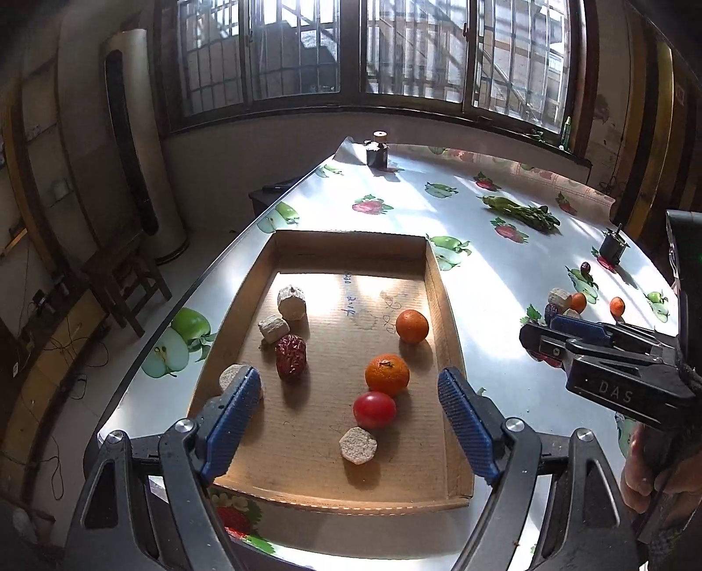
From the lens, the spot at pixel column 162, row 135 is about 129.7 cm away.
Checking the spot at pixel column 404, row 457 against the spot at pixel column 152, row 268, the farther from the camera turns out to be the spot at pixel column 152, row 268.
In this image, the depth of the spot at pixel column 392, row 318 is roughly 28.0 cm.
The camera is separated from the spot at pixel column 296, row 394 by 21.7 cm.
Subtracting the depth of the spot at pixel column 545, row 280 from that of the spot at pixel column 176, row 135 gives 99.0 cm.
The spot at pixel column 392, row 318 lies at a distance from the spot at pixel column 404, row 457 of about 14.4 cm.
